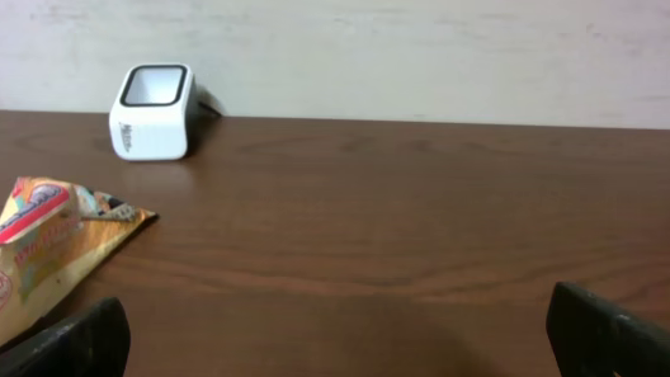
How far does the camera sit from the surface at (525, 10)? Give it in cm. 52.1 centimetres
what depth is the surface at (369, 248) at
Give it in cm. 36.7 centimetres
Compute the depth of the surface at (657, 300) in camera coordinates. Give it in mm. 322 millimetres
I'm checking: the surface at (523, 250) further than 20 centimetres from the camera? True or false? true
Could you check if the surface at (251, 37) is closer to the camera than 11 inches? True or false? false
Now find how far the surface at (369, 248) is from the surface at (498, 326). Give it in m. 0.120 metres
